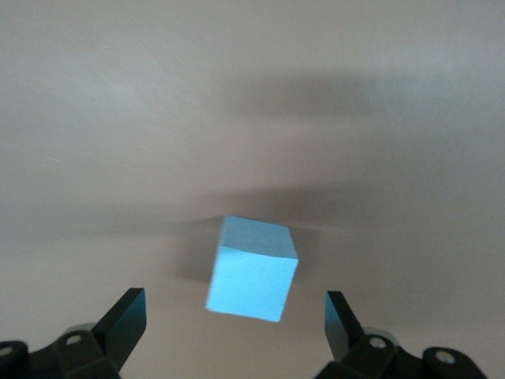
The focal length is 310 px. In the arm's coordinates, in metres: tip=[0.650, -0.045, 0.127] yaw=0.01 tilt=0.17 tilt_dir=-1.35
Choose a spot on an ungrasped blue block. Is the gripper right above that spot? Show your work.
Ungrasped blue block: pixel (256, 260)
Spot straight below the gripper: (237, 255)
Offset right in the image ≈ 0.014 m
Offset up in the image ≈ -0.005 m
Image right, in the arm's axes = (cos(yaw), sin(yaw)) = (cos(0.01), sin(0.01)) = (1.000, 0.010)
Image up, in the arm's axes = (-sin(yaw), cos(yaw)) = (-0.010, 1.000)
Move = offset right × image right + offset up × image up = 0.014 × (1.000, 0.010) + (-0.005) × (-0.010, 1.000) = (0.014, -0.005) m
Target = tip + move = (0.650, -0.045) + (0.014, -0.005) = (0.664, -0.050) m
Length of the move = √(0.014² + (-0.005)²) = 0.015 m
Lined up (within 0.02 m)? 0.015 < 0.02, so yes
